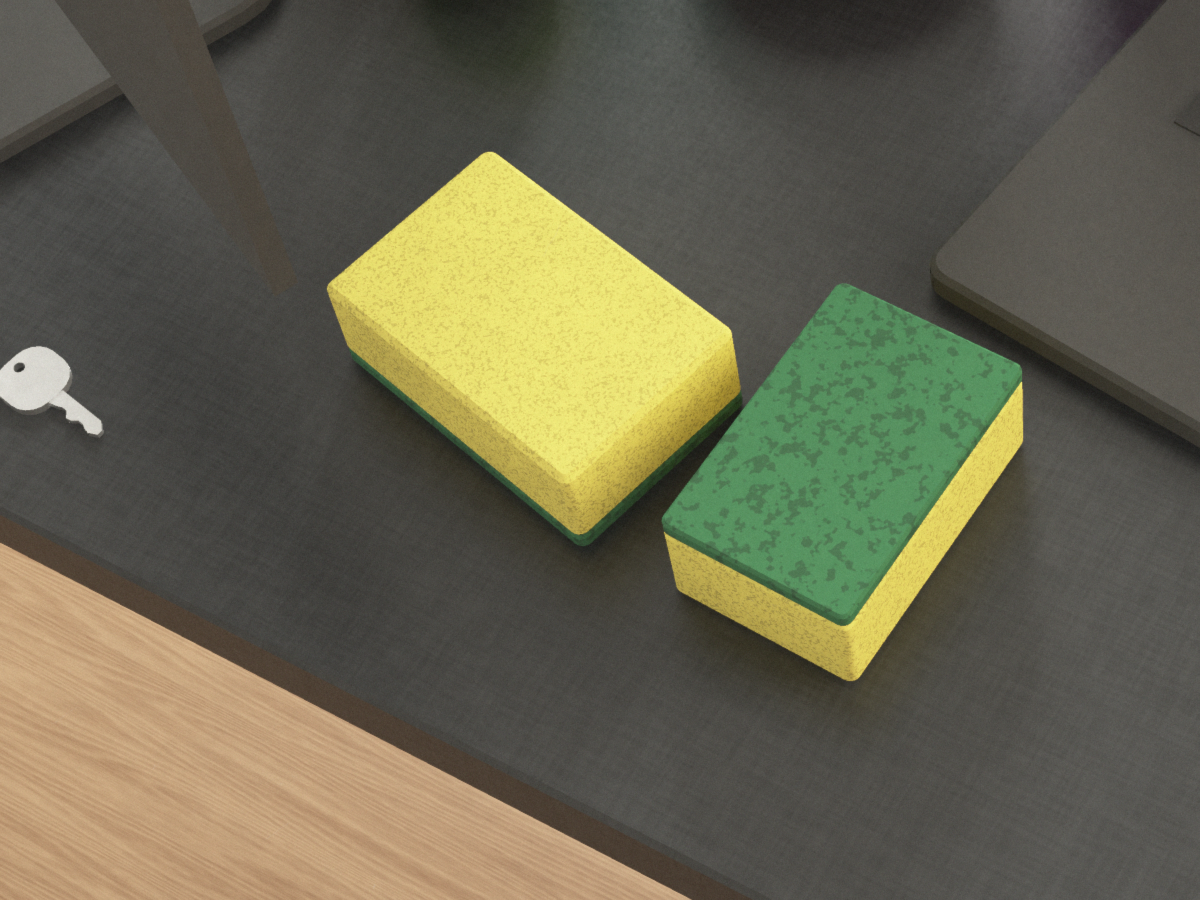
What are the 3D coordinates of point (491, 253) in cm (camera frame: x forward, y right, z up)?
(86.7, -3.4, 6.1)

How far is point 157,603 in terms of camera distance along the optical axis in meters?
0.873

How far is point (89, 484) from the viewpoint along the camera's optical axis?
889 mm

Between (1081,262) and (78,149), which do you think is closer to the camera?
(1081,262)

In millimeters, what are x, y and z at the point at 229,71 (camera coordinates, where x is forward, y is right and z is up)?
(975, -129, 132)

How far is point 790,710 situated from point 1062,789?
8.2 cm

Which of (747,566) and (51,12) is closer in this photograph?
(747,566)

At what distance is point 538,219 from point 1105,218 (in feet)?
0.583

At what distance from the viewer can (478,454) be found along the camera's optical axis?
0.865 meters

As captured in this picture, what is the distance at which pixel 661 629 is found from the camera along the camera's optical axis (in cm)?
83.3

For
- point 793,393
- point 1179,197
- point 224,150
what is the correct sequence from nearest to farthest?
1. point 224,150
2. point 793,393
3. point 1179,197

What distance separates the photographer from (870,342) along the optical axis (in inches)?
32.64

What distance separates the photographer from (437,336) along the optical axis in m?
0.853

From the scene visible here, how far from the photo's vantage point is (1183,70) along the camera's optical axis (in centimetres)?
90.3

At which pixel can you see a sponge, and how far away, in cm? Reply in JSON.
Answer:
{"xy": [845, 479], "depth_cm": 80.5}

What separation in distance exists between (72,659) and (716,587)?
3.201ft

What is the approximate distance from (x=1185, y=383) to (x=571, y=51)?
0.250 meters

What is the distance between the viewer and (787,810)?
79.6 centimetres
